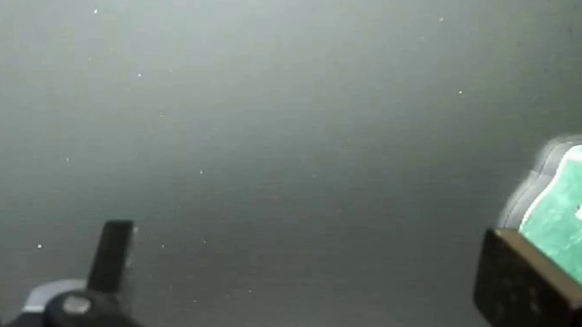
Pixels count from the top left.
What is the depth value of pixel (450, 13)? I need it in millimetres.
575 millimetres
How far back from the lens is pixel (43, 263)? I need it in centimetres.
50.1 centimetres
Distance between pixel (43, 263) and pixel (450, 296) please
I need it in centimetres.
37.4 centimetres
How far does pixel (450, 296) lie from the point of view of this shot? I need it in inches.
24.7 inches
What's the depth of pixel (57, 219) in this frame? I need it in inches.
19.6 inches
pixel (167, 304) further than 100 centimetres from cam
no
